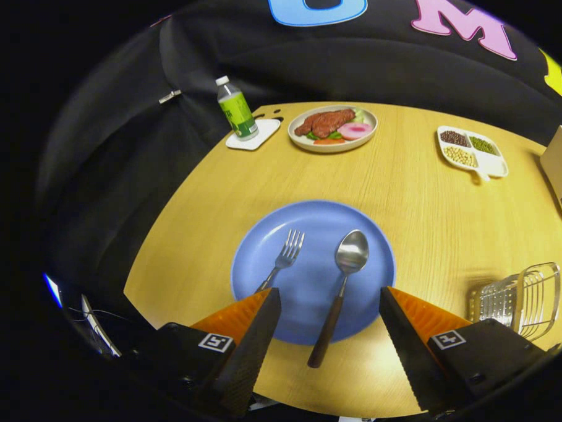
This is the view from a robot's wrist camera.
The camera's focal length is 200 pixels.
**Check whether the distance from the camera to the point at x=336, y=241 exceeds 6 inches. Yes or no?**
yes

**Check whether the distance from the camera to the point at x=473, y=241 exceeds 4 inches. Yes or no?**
yes

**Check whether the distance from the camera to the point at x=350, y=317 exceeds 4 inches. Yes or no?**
yes

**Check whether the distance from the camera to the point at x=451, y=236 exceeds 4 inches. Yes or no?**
yes

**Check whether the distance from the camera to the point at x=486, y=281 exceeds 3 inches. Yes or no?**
yes

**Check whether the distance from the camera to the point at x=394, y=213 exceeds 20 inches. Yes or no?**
no

